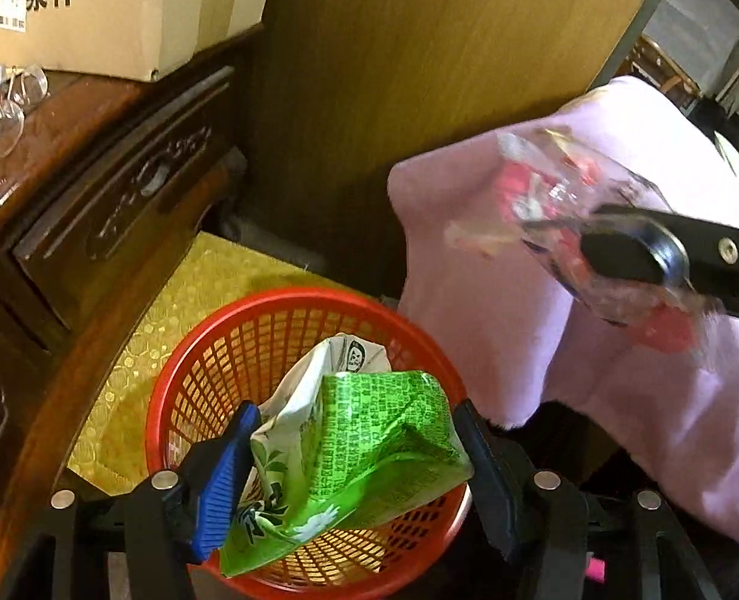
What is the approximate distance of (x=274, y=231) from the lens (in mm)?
671

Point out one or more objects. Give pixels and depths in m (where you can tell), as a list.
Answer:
- dark carved wooden cabinet (54, 240): 0.199 m
- red mesh basket (260, 324)
- yellow mat (187, 312): 0.405 m
- crumpled green wrapper (357, 439): 0.085 m

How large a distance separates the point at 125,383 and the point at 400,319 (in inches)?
12.17

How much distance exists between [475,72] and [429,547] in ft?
1.522

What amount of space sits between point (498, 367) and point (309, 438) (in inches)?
5.84

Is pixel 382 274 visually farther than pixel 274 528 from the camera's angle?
Yes

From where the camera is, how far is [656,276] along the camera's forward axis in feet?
0.226

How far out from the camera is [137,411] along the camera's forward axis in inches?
12.98

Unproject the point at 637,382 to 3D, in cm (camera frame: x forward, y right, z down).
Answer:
(18.5, 16.8, 5.0)

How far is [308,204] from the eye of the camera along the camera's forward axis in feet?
1.968

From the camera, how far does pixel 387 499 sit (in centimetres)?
9.9

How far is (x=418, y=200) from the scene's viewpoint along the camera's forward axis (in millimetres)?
281

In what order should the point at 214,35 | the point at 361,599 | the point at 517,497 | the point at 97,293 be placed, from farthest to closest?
the point at 97,293 > the point at 214,35 > the point at 361,599 > the point at 517,497

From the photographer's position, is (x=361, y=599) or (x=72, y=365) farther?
(x=72, y=365)

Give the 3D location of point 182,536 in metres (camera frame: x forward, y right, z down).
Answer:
(0.057, -0.037, 0.047)

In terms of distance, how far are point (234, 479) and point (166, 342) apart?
0.352 m

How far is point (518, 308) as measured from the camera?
19.5 centimetres

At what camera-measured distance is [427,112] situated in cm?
42.8
